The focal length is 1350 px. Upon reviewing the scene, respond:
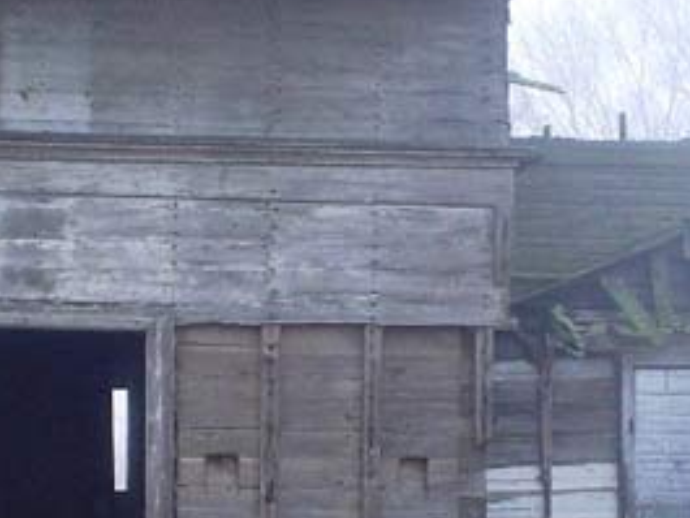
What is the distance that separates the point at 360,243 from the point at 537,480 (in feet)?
18.9

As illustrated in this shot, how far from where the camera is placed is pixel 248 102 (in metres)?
7.39

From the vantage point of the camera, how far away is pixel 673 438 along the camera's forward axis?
57.7ft

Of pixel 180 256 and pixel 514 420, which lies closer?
pixel 180 256

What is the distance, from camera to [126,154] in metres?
7.19

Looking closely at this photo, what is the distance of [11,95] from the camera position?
23.6 ft

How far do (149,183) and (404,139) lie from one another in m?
1.43

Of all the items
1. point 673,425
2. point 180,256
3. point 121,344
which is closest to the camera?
point 180,256

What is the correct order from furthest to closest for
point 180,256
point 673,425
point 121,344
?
1. point 673,425
2. point 121,344
3. point 180,256

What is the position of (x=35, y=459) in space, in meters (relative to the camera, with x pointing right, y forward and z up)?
(-2.89, 12.36, -1.87)

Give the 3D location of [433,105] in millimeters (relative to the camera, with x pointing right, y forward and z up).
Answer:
(483, 7581, 849)

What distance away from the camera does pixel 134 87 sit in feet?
23.9

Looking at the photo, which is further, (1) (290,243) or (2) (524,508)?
(2) (524,508)

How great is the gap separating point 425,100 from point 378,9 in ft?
1.88

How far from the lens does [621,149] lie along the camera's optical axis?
14.5 meters

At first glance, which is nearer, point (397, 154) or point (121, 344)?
point (397, 154)

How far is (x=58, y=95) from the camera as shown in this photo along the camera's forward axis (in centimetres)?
722

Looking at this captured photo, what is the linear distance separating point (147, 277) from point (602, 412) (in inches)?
261

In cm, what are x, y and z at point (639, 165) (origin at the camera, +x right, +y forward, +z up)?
(304, 1447, 97)

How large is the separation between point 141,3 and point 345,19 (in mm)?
1128

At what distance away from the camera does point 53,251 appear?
710 centimetres

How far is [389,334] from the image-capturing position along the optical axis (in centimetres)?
744

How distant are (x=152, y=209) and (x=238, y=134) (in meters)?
0.63
